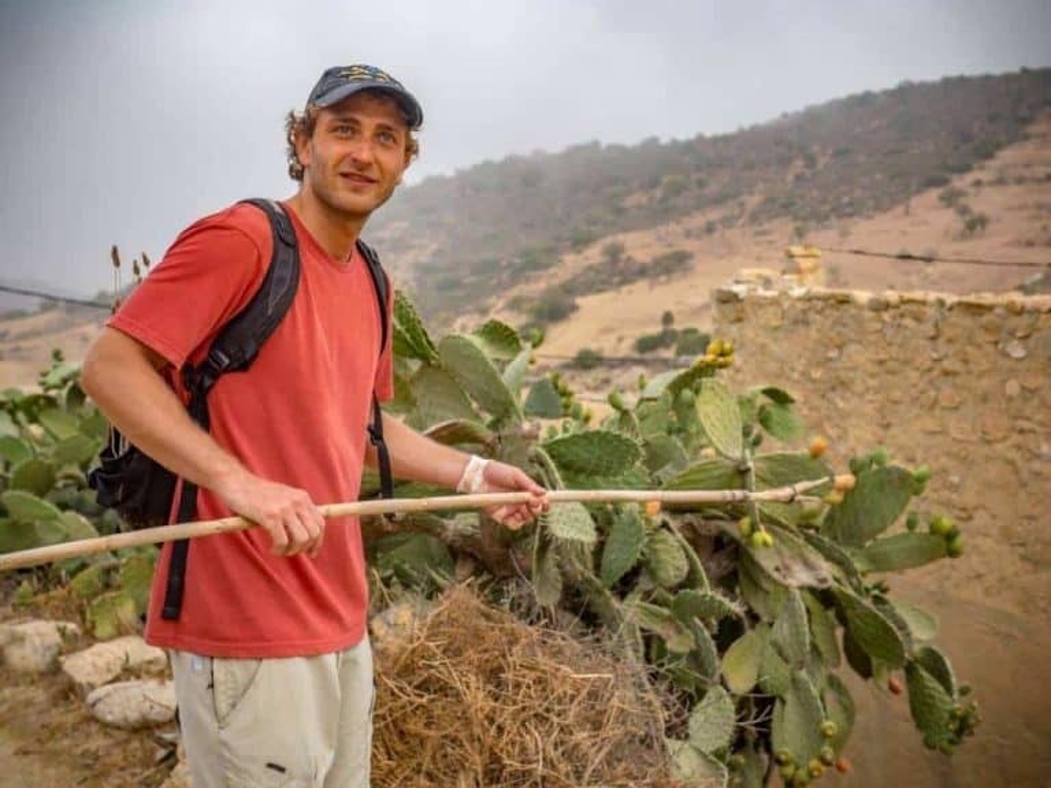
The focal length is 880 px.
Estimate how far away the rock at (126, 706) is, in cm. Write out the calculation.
Edges: (87, 709), (175, 698)
True size ≈ 31.5 cm
Apparent size = √((175 - 87)² + (709 - 698)²) = 89 px
Distance = focal length · true size / apparent size = 880 · 31.5 / 89 = 311.5 cm
